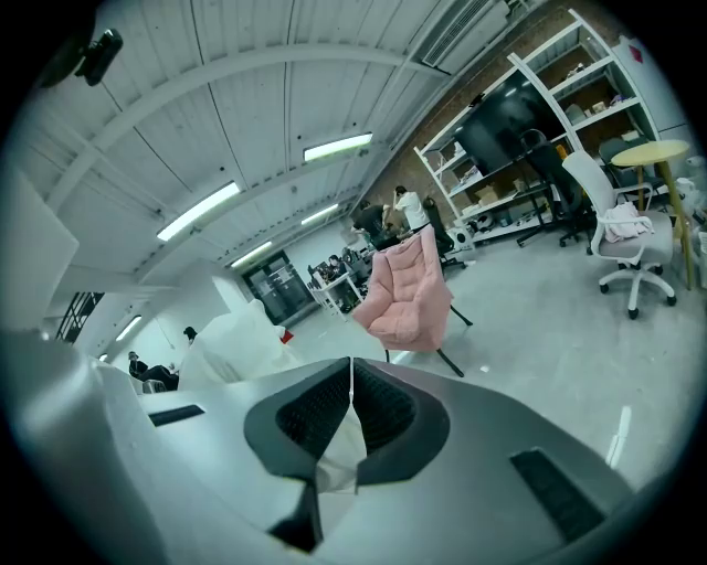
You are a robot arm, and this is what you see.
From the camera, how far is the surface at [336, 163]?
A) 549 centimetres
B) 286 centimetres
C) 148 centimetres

B

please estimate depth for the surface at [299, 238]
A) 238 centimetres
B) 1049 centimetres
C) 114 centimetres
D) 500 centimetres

D

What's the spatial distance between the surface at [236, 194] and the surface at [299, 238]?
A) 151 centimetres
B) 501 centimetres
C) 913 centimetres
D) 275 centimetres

D

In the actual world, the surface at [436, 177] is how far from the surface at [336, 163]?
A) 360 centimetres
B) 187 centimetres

B

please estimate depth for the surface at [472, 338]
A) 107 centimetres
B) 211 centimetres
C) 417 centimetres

A

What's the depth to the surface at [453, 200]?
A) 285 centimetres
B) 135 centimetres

A

